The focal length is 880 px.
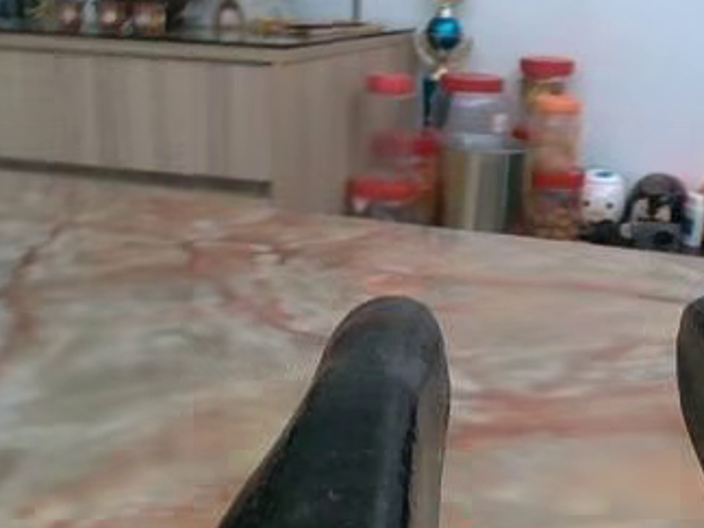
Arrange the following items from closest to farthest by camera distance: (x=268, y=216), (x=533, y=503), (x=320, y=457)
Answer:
1. (x=320, y=457)
2. (x=533, y=503)
3. (x=268, y=216)

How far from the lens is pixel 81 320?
2.218 feet

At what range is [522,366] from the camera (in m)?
0.588

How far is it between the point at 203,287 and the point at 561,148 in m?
0.844

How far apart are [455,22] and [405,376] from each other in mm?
1568

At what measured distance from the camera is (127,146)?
122.4cm

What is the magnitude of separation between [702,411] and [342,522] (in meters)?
0.051

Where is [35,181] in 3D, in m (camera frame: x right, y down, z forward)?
(-0.437, -0.116, 1.296)

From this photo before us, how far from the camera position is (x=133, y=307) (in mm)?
702

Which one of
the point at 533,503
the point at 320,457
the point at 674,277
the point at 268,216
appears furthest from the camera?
the point at 268,216

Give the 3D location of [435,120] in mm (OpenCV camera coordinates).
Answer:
(150, -252, 1536)

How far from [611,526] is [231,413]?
0.233 m

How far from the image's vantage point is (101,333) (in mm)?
648

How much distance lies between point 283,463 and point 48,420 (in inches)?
19.36

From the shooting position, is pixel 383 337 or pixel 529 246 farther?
pixel 529 246

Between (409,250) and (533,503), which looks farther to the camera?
(409,250)

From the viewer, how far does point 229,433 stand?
50.8 cm

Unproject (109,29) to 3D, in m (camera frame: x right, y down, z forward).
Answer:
(-0.321, -0.316, 1.229)

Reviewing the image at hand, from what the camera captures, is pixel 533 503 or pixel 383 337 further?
pixel 533 503

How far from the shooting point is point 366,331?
0.087 metres

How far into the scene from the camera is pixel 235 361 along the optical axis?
601 millimetres

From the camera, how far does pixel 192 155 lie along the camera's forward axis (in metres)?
1.191

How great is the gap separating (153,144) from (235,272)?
47.6cm
